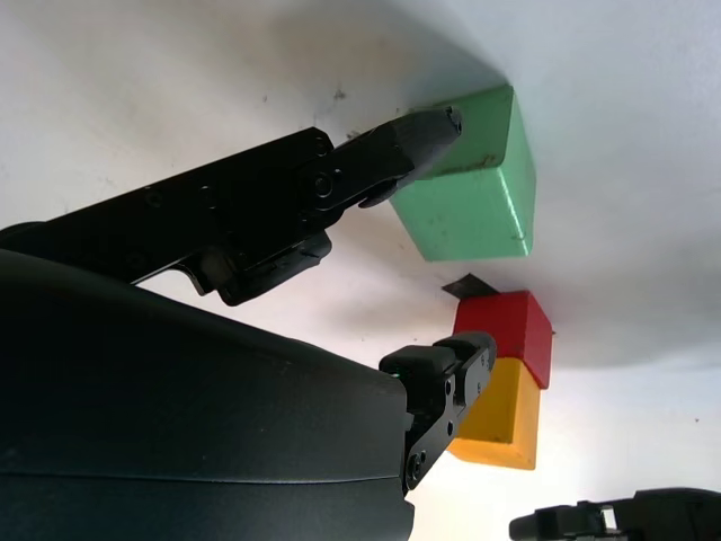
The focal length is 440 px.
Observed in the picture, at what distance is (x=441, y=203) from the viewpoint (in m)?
0.157

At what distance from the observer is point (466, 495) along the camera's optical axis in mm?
787

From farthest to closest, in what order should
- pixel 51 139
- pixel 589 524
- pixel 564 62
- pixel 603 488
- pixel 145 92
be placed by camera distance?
pixel 603 488, pixel 589 524, pixel 51 139, pixel 145 92, pixel 564 62

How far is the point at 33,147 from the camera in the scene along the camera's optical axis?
287mm

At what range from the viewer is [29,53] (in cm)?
22.2

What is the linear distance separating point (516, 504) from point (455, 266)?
0.665 m

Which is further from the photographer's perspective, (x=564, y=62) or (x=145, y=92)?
(x=145, y=92)

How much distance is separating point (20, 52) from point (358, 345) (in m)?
0.305

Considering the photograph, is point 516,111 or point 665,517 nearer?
point 516,111

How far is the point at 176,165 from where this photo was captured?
10.30 inches

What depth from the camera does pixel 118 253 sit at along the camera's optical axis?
0.071m

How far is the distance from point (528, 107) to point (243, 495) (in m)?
0.164

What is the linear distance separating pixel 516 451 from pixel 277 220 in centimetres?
19.0

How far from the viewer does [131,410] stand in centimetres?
5.3

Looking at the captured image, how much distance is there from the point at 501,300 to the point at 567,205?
0.085 m

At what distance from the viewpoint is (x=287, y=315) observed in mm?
393

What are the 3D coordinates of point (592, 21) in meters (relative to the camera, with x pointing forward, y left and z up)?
(0.140, -0.071, 0.079)

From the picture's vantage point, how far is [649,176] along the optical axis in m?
0.181

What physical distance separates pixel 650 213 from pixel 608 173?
0.032 meters

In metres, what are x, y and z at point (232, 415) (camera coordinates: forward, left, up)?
(0.062, 0.019, -0.020)

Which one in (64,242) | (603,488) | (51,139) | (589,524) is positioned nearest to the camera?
(64,242)

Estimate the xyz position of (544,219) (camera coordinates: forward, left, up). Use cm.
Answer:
(21.7, -8.6, 2.6)

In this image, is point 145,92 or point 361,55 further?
point 145,92
